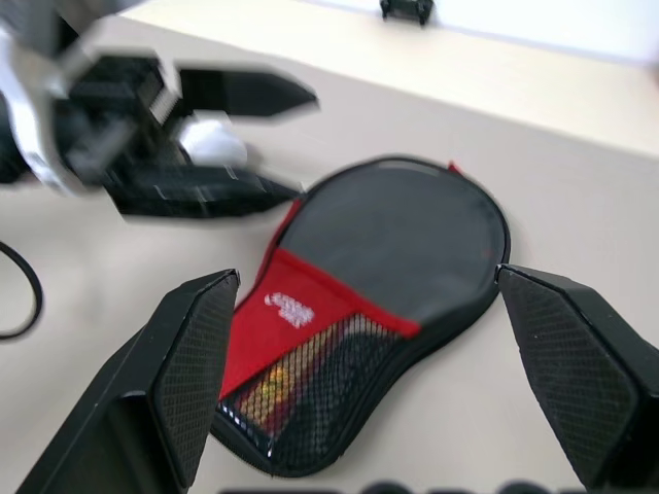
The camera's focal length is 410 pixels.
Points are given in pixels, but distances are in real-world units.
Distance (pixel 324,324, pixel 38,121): 18.1 cm
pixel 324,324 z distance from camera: 25.8 cm
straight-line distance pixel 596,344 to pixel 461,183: 28.8 cm
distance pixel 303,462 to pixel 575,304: 17.9 cm
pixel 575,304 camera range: 7.5 cm
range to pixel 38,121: 16.7 cm
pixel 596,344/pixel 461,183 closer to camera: pixel 596,344
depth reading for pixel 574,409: 7.4 cm
